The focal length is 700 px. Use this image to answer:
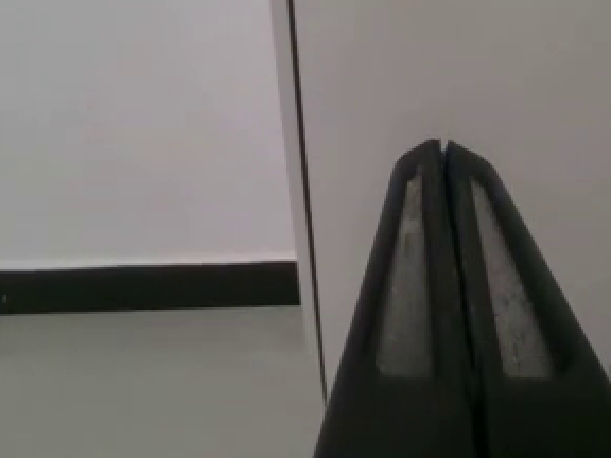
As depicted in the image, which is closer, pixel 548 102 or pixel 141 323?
pixel 548 102

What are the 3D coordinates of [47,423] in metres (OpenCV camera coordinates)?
(-0.256, 0.194, 0.746)

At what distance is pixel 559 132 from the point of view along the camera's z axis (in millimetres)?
386

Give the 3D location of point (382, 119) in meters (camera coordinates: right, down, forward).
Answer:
(0.043, -0.060, 0.379)

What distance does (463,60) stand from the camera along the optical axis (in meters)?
0.357

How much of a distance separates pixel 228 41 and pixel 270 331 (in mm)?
326

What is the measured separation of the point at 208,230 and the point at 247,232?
40 mm

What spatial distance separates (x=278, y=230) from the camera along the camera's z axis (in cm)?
75.9

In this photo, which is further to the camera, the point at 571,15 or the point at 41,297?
the point at 41,297

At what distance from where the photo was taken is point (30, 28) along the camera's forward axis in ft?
2.063

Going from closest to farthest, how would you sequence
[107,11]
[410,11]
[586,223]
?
[410,11], [586,223], [107,11]

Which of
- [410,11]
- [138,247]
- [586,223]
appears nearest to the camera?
[410,11]

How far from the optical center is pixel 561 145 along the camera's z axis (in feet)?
1.289

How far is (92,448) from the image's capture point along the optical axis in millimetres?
719

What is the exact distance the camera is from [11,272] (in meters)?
0.799

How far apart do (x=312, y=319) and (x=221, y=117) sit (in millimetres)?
272

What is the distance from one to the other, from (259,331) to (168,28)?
34.3 centimetres

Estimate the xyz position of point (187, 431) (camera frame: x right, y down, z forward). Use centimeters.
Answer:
(-11.4, 20.0, 72.0)

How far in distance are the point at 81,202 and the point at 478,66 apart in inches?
19.84

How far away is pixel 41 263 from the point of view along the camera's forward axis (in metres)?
0.798

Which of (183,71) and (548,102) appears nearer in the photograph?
(548,102)

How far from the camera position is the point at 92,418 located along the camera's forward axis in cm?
74.2

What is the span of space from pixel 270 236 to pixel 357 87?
0.413 meters
